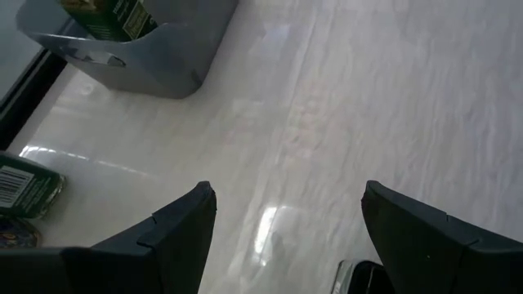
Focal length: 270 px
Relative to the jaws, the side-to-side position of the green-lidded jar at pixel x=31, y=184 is 0.20 m left.
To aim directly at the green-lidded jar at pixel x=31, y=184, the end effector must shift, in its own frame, down.
